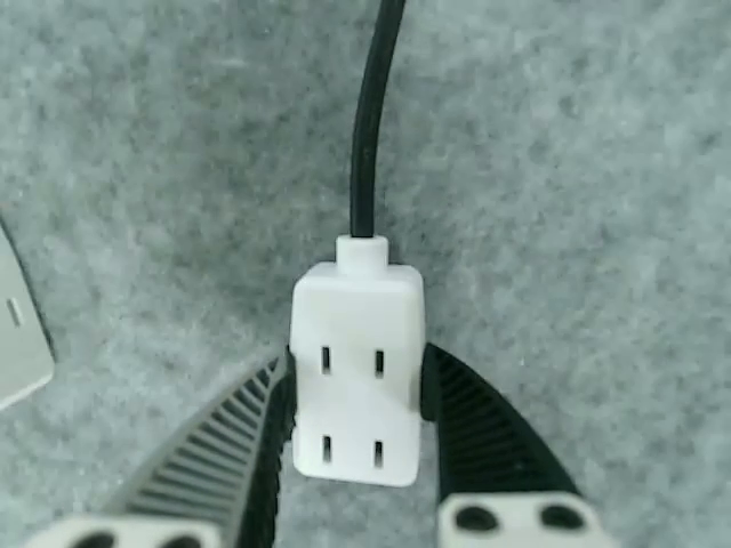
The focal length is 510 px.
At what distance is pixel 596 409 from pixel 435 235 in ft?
0.20

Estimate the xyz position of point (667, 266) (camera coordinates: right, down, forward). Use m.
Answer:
(0.072, -0.002, 0.122)

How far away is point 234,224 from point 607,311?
3.68 inches

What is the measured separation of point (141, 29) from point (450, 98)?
0.235 ft

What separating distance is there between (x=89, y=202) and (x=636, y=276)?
134mm

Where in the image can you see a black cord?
(371, 114)

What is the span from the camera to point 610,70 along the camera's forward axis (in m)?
0.11

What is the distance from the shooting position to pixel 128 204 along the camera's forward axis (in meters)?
0.13

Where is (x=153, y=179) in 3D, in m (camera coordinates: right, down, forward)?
(-0.051, -0.023, 0.125)

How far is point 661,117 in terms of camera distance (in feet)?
0.38

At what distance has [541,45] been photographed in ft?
0.37

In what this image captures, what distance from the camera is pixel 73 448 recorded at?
14.4 cm

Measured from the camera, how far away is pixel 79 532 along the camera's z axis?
71 millimetres

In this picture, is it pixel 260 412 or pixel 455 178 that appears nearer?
pixel 260 412

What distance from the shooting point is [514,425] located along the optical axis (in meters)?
0.10

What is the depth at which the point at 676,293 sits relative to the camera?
0.407 ft

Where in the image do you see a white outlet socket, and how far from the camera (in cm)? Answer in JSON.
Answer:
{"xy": [356, 325], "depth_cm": 10.9}

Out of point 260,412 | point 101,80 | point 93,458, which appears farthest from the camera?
point 93,458
